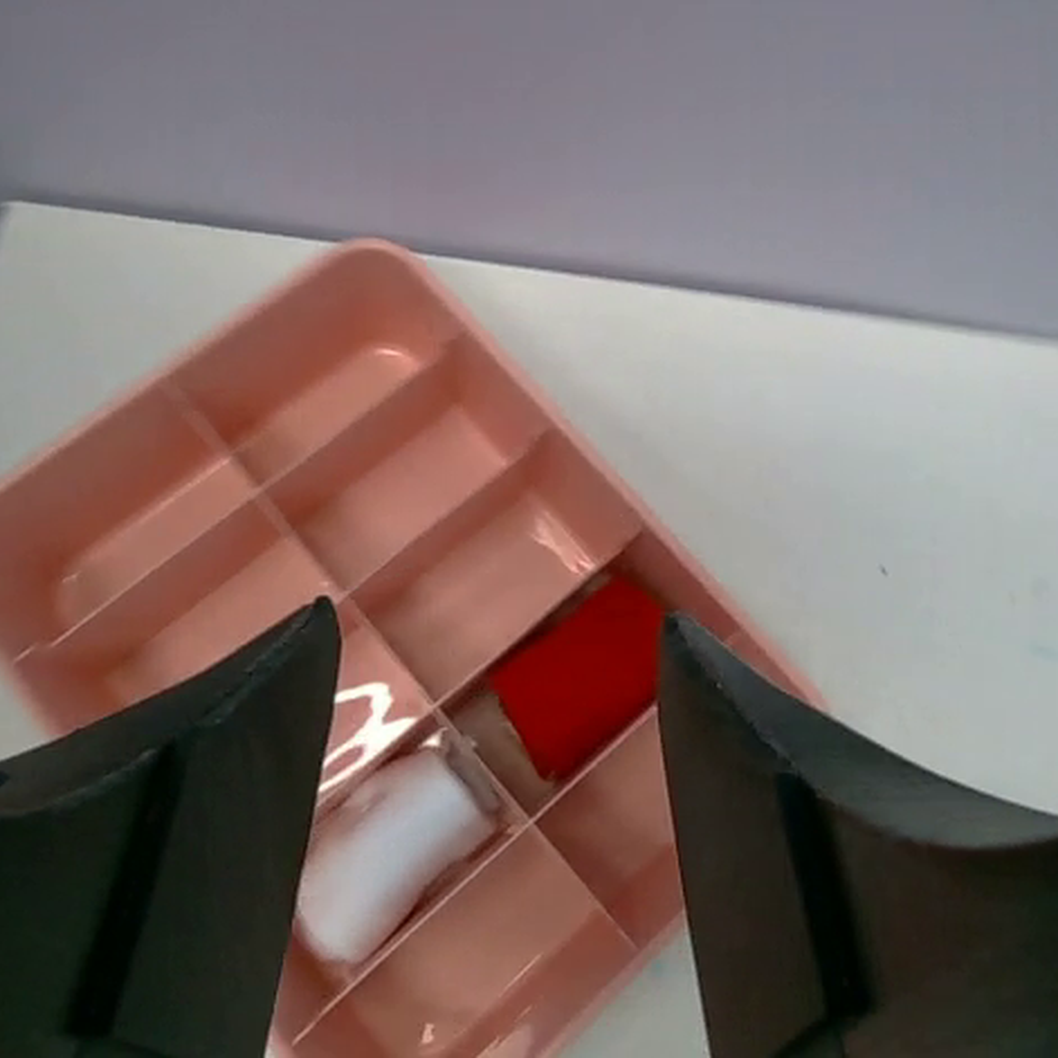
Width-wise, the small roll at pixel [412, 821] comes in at 49 millimeters.
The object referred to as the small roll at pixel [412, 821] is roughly 85 millimeters long.
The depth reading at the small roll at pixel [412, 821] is 355 millimeters.
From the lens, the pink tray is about 418 millimeters away.
